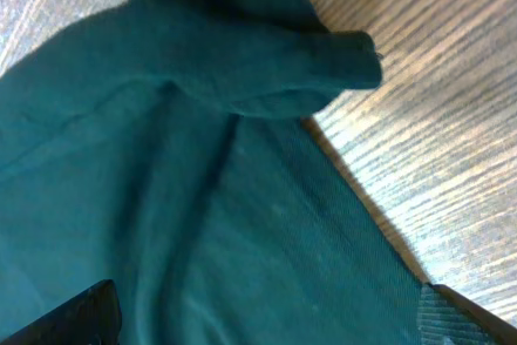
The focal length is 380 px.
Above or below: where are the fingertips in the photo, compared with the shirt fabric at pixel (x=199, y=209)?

Below.

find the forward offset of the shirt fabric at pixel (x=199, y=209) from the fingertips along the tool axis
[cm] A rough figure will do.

About 8 cm.

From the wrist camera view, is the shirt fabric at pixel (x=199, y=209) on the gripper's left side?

Yes.

